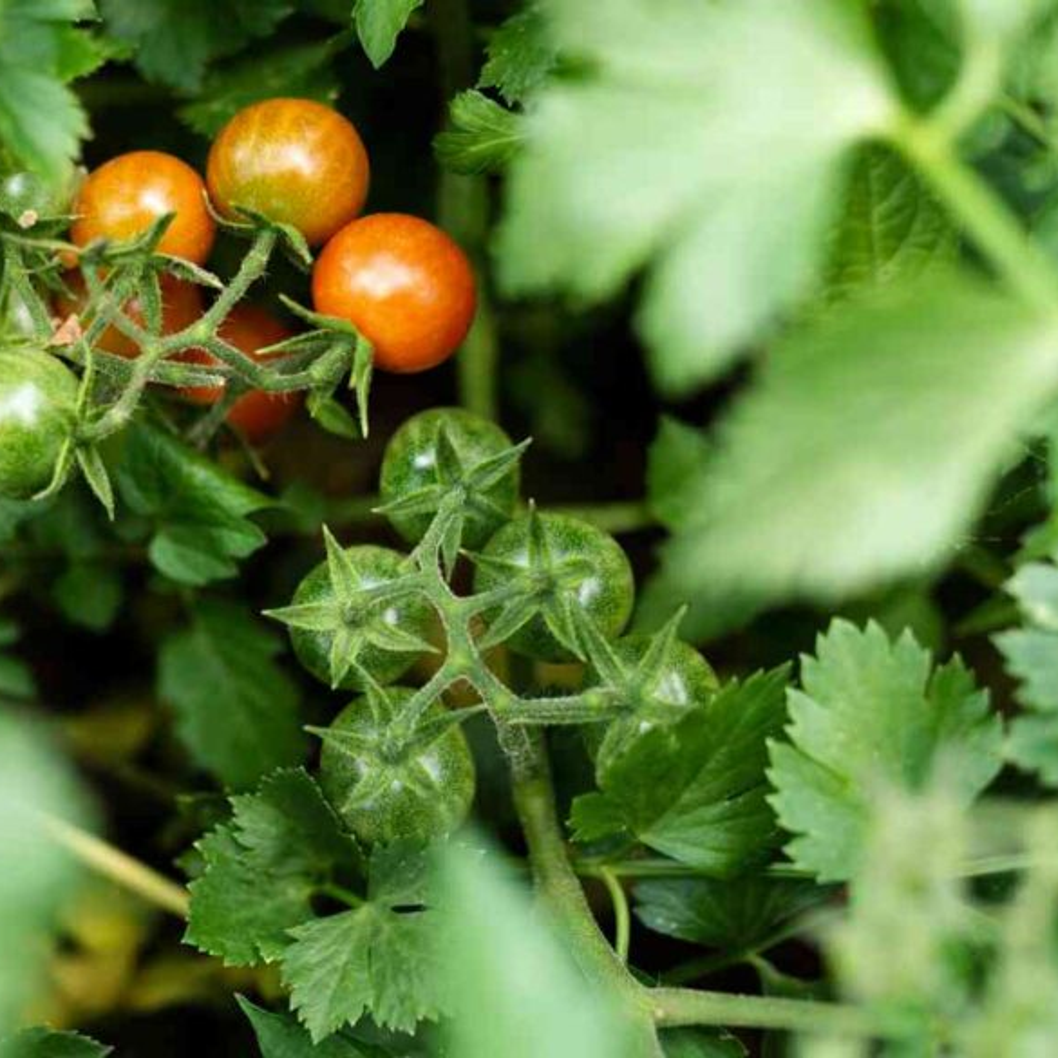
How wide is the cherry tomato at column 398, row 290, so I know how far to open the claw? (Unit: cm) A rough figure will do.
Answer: 3 cm
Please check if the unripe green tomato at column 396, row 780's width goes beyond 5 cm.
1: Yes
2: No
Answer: 2
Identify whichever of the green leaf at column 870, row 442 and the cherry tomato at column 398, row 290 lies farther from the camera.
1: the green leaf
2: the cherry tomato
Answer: 2
